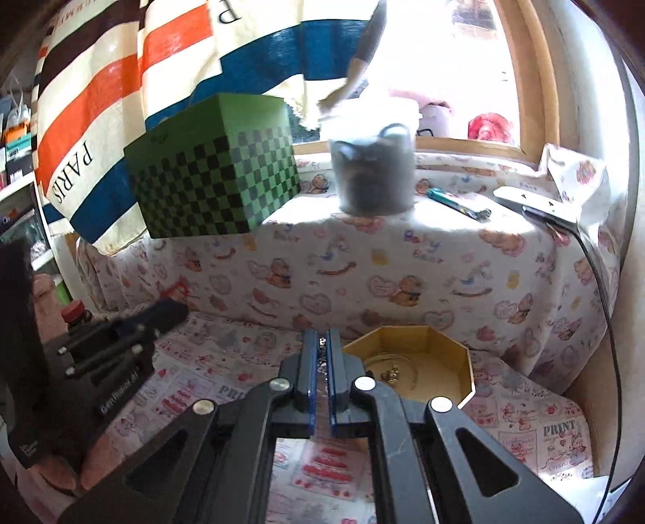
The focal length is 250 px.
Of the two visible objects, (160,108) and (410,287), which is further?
(160,108)

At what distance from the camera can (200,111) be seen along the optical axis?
161 millimetres

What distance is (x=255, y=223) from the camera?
228 millimetres

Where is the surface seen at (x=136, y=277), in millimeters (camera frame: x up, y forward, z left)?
(-10, 380, 354)

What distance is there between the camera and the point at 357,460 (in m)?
0.155

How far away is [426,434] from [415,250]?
159 millimetres

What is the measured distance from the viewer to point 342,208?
0.758 feet

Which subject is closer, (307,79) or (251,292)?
(307,79)

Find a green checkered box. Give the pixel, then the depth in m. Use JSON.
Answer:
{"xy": [214, 169], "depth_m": 0.191}

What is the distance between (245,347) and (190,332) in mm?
98

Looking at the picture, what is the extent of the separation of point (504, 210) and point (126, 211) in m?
0.445

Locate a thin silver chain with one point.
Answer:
(321, 346)

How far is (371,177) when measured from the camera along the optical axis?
0.198 metres

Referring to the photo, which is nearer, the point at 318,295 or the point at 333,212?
the point at 333,212

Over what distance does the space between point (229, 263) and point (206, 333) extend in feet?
0.373

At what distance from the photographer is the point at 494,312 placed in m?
0.198

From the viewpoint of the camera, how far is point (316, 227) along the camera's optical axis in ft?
0.728

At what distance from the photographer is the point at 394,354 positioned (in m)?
0.247

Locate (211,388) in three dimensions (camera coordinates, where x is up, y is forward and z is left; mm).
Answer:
(-129, 232, 120)
